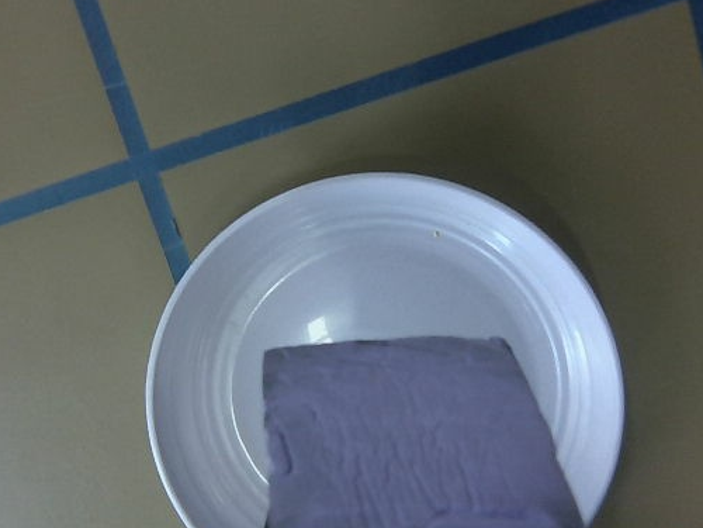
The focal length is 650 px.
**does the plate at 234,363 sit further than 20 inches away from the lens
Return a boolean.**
False

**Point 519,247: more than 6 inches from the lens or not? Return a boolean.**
True

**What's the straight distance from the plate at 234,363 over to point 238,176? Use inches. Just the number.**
3.2

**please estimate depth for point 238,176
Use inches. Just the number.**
11.1

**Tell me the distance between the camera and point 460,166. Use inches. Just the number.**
10.9

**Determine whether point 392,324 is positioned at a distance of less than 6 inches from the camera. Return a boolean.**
False

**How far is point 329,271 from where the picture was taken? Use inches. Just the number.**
11.1

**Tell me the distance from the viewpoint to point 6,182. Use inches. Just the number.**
11.3

